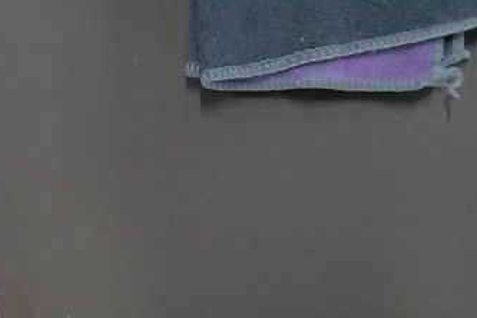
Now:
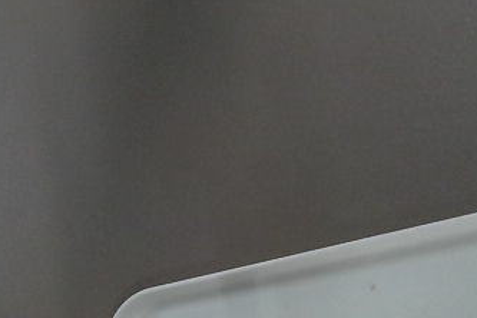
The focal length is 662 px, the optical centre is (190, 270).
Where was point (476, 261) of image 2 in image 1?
out of view
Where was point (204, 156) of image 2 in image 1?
out of view
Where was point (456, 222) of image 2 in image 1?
out of view
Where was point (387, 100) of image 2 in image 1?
out of view
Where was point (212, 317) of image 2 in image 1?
out of view
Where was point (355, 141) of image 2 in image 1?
out of view
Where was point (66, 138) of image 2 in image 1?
out of view
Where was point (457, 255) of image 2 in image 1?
out of view
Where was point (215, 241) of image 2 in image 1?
out of view
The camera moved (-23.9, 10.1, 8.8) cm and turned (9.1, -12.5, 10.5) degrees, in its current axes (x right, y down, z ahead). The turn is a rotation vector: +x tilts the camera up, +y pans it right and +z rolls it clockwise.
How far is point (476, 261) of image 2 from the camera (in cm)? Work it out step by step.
In image 1: out of view, so can't triangulate
Depth by eye ≈ 30.1 cm
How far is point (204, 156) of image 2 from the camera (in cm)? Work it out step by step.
In image 1: out of view, so can't triangulate
Depth by eye ≈ 37.0 cm
